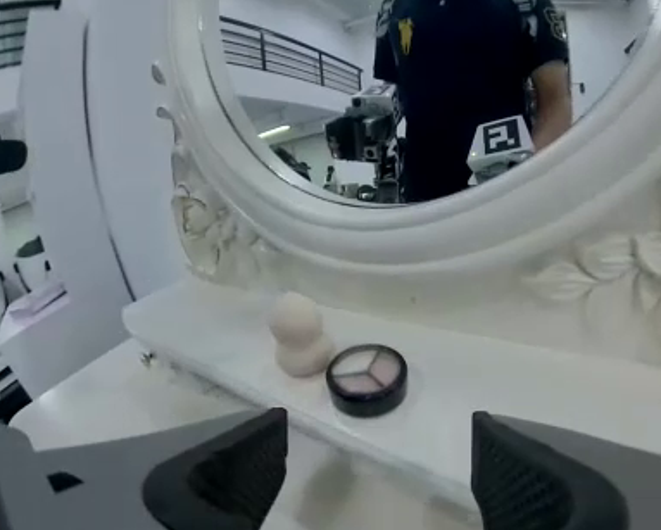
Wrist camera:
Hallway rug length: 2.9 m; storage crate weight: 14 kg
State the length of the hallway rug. 2.9 m
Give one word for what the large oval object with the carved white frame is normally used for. Reflection
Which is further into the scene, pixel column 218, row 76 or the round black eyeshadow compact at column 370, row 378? Pixel column 218, row 76
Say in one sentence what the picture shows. A gripper is held over a white vanity with an ornate mirror, where a makeup sponge and a round black compact sit on a ledge.
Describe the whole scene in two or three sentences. Two dark gripper fingers reach in from the bottom of the view toward a white vanity, where a pale sponge stands beside a round black compact with three sections. Behind them is a mirror in a carved white frame, reflecting a person in a dark shirt, some equipment and a railing. More of a bright white room can be seen on the left.
